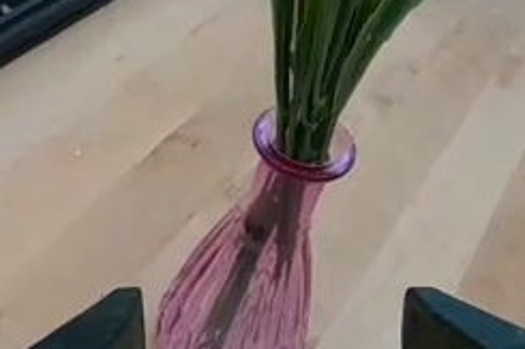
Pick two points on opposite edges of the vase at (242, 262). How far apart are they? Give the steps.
Physical size ~ 5.0 cm
Opposite edges: (195, 249), (310, 282)
Apparent size = sqrt((310 - 195)**2 + (282 - 249)**2) = 120 px
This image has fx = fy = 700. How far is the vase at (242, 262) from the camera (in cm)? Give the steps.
Depth = focal length * physical size / apparent size = 700 * 5.0 / 120 = 29.2 cm
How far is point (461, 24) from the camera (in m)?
0.589
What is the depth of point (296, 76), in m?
0.206
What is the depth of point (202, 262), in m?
0.291
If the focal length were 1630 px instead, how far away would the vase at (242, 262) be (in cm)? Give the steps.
Depth = focal length * physical size / apparent size = 1630 * 5.0 / 120 = 67.9 cm
